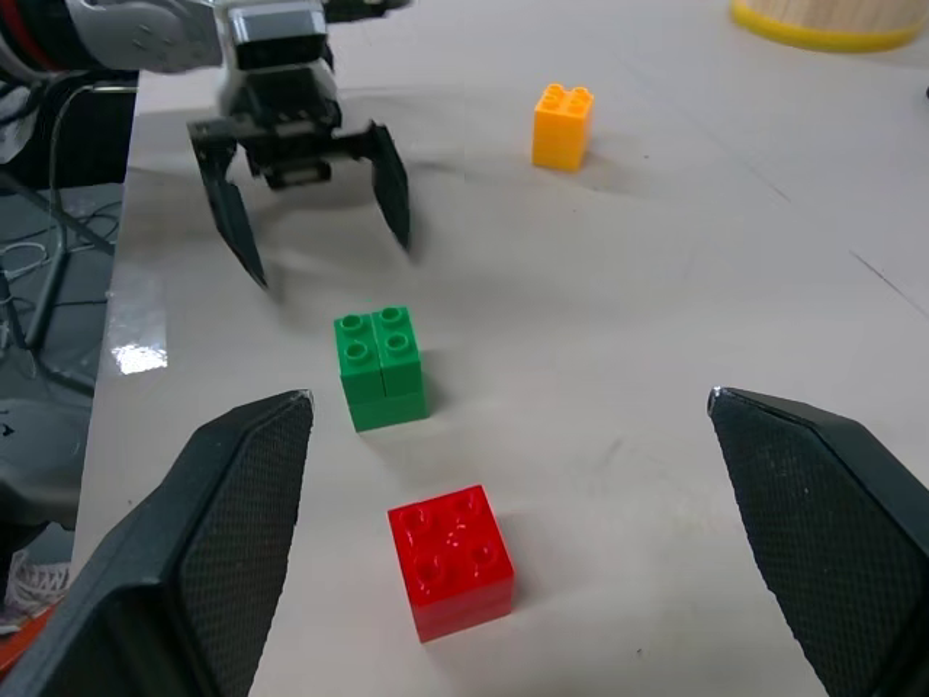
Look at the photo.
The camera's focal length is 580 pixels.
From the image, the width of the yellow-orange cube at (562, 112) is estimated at 3.2 centimeters.
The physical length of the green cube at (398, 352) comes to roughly 3.5 centimeters.
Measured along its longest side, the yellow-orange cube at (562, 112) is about 4.7 centimeters.
